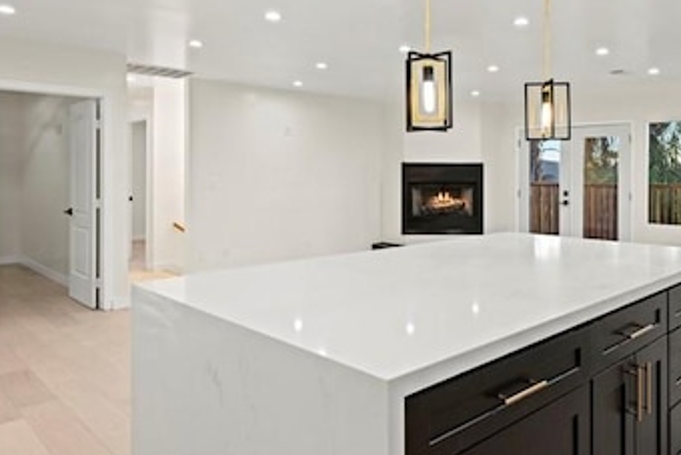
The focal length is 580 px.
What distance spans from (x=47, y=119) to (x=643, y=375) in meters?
8.05

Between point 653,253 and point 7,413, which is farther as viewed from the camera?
point 7,413

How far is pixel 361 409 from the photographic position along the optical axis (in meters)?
1.15

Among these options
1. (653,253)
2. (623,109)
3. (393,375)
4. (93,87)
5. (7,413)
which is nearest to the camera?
(393,375)

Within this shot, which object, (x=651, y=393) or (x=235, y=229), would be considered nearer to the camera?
(x=651, y=393)

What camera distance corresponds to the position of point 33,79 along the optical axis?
5.34 metres

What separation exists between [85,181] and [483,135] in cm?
503

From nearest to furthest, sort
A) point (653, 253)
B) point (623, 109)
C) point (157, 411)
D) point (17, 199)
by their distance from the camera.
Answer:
point (157, 411) → point (653, 253) → point (623, 109) → point (17, 199)

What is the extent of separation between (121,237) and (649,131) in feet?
20.3

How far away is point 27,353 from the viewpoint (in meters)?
4.59

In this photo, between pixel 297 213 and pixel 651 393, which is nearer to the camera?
pixel 651 393

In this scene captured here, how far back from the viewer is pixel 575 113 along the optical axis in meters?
7.46

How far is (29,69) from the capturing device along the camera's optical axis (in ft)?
17.4

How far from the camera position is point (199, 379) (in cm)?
169

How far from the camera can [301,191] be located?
801cm

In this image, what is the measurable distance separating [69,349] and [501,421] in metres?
4.02

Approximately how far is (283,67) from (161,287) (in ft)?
15.0

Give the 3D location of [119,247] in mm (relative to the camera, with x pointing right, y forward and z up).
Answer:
(-2041, 5909, -161)

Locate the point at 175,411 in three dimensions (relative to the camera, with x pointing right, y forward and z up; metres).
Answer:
(-0.46, 1.81, -0.52)

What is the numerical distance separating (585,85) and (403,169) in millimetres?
2778

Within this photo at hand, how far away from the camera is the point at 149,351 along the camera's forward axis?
1.93 meters

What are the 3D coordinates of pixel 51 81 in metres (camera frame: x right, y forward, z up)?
(-2.48, 5.42, 1.31)

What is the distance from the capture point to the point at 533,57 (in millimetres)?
5200
